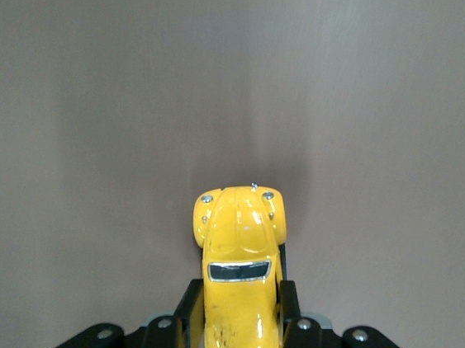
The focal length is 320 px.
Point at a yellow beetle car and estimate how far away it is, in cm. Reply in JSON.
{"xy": [240, 234], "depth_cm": 14.4}
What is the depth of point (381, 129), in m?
0.185
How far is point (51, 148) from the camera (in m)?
0.185
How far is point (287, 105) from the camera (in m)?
0.184
